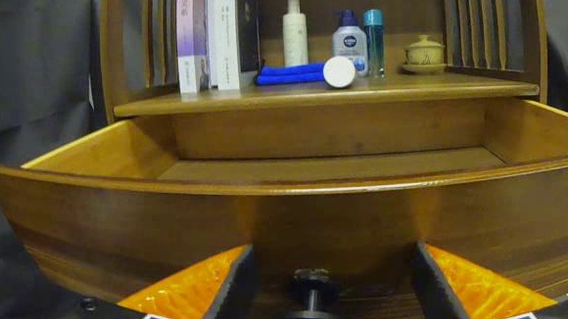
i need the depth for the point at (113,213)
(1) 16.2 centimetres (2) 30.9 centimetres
(1)

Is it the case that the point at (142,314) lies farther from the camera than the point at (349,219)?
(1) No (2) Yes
(1)

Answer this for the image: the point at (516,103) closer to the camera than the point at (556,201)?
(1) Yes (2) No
(2)

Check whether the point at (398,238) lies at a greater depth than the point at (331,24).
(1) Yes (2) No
(2)

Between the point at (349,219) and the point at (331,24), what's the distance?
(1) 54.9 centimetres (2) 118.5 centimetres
(1)

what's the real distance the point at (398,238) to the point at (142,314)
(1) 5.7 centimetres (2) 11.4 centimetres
(2)

